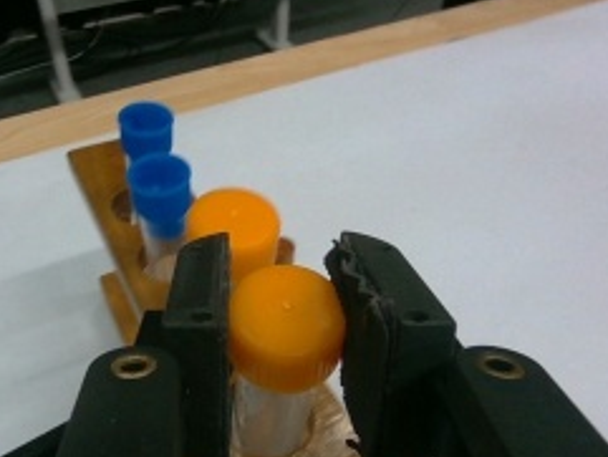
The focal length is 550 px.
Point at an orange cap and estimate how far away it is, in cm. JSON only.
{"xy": [286, 314], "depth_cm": 9.0}
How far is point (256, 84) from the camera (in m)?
0.47
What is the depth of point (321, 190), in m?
0.34
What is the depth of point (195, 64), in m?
1.83
